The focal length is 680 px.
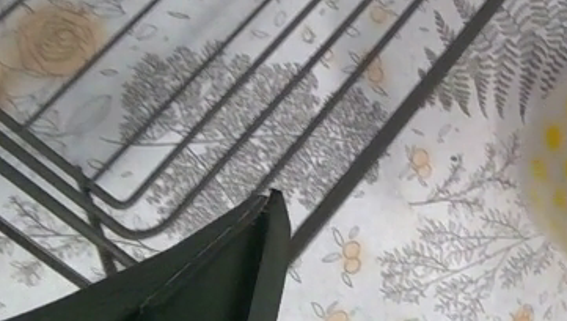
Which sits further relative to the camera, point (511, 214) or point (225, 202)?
point (511, 214)

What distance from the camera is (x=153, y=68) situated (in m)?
0.298

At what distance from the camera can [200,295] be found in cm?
10.2

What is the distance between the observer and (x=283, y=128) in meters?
0.325

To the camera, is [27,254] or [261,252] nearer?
[261,252]

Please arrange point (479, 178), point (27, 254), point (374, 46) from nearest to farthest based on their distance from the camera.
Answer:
1. point (27, 254)
2. point (374, 46)
3. point (479, 178)

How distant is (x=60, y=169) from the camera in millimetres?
288

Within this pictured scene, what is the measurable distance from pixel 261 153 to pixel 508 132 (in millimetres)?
154

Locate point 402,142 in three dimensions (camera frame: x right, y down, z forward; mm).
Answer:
(63, -9, 353)

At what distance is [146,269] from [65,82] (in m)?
0.195

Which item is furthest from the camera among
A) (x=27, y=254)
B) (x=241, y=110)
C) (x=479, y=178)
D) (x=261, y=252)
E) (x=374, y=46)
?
(x=479, y=178)

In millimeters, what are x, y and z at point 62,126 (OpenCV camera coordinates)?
(-83, -14, 287)

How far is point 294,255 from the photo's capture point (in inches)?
13.18

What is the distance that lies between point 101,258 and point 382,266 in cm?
13.8

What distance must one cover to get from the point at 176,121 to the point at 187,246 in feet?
0.632

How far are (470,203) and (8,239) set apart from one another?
0.744 ft

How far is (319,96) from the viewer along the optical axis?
33.0 cm

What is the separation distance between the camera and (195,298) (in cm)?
10.0

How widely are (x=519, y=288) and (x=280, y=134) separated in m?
0.188

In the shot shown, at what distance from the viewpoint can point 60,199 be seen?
0.950ft

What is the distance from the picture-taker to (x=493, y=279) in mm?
392

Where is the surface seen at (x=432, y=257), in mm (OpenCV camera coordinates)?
(83, 54, 371)

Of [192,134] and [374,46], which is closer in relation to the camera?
[192,134]
